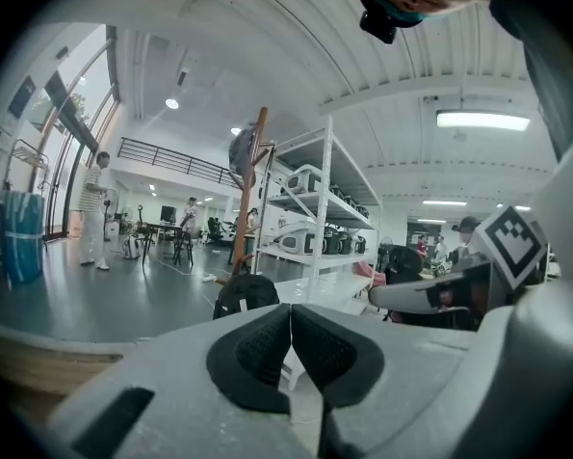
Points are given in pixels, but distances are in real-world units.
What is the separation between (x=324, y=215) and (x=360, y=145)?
7.813ft

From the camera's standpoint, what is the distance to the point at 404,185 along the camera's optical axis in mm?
3369

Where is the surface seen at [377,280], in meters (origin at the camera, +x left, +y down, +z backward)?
(-1.639, 0.905, -2.259)

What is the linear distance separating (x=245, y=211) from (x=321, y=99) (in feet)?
6.423

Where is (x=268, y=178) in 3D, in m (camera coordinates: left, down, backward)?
(0.161, -0.444, -1.236)

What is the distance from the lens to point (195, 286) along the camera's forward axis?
1.759 meters

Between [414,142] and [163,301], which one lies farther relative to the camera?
[414,142]

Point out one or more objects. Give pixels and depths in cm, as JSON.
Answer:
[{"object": "backpack", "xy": [244, 292], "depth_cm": 51.5}]

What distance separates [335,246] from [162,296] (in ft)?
6.621

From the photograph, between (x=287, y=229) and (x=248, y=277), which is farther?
(x=287, y=229)

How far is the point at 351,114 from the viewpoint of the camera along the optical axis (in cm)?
164.8

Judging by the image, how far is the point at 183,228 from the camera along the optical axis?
290.4 centimetres

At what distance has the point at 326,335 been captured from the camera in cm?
6.8

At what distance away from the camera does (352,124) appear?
6.060ft

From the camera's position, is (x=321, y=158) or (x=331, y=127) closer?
(x=331, y=127)

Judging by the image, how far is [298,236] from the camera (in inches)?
39.36

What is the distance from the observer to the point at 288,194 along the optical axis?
1070mm

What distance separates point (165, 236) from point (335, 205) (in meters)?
3.456
